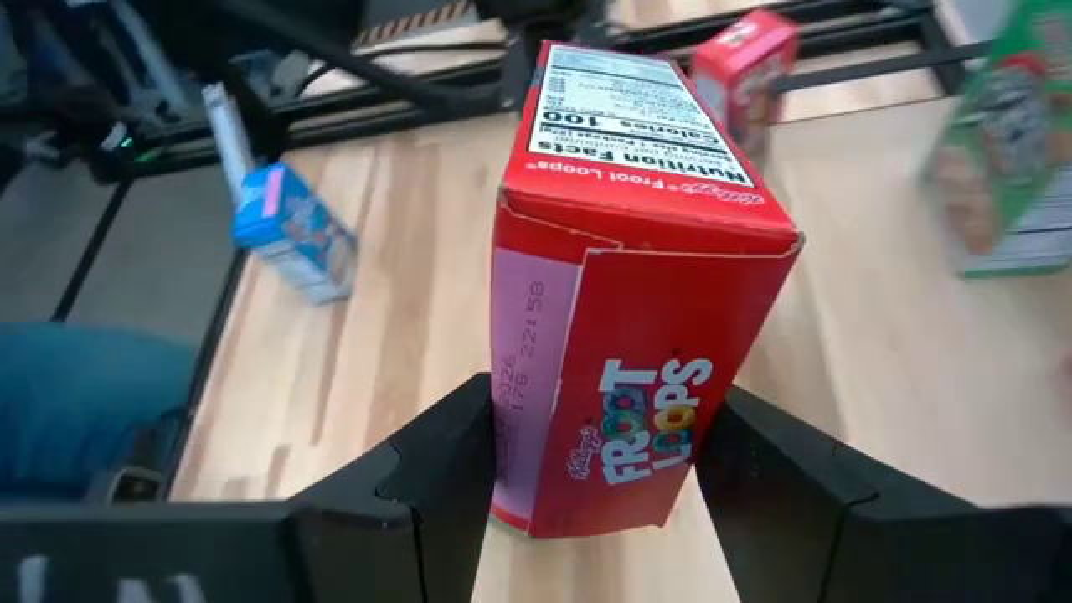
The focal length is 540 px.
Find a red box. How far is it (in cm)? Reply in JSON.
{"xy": [649, 240], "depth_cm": 7.2}
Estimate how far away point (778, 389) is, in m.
0.407
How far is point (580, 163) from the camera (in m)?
0.081
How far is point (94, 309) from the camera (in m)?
1.939
